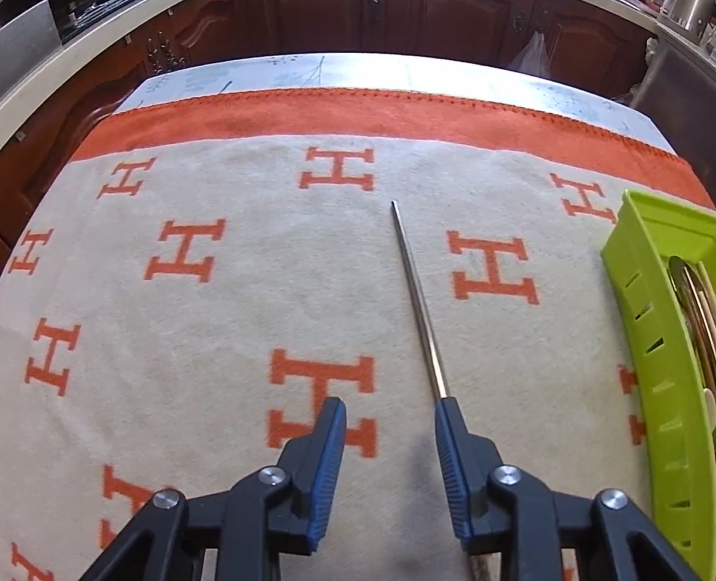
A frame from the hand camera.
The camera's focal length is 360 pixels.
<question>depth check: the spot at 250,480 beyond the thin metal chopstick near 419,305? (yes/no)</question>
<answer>No.</answer>
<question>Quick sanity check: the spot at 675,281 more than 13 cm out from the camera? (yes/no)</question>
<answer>Yes.</answer>
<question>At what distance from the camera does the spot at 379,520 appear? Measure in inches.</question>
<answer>4.8 in.</answer>
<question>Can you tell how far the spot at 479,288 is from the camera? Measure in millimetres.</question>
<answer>177 mm.</answer>
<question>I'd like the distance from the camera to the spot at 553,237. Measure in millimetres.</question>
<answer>195 mm.</answer>
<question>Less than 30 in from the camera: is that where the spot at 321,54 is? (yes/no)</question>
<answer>Yes.</answer>
